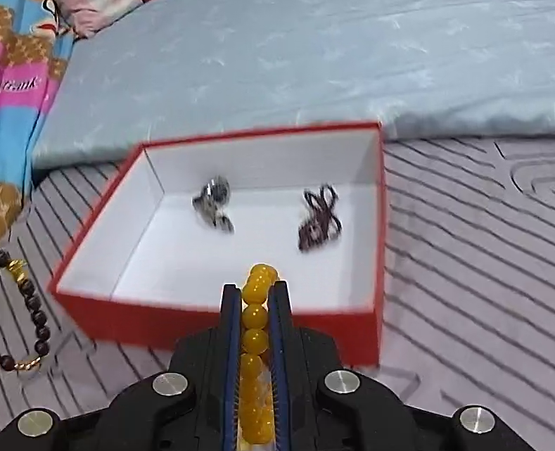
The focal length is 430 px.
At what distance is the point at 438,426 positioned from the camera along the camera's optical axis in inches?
2.83

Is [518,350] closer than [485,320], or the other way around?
[518,350]

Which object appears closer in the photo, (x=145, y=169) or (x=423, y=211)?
(x=423, y=211)

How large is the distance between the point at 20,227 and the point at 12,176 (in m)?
0.088

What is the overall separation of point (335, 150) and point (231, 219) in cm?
11.0

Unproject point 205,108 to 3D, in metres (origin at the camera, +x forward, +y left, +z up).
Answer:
(0.478, 0.081, 0.132)

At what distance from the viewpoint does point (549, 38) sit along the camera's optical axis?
0.456 m

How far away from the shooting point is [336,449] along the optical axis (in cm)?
6.8

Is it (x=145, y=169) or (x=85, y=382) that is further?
(x=145, y=169)

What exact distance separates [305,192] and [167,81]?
30.5cm

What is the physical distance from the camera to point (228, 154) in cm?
38.9

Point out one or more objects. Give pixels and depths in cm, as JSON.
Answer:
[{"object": "striped sheet", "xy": [500, 282], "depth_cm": 28.1}]

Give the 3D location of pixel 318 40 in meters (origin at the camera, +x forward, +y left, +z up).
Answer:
(0.552, -0.057, 0.249)

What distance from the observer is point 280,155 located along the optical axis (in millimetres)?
380

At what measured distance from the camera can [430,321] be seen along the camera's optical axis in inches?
10.87

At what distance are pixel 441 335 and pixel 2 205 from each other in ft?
1.701

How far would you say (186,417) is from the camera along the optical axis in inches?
2.89

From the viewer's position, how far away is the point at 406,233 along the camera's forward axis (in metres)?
0.333
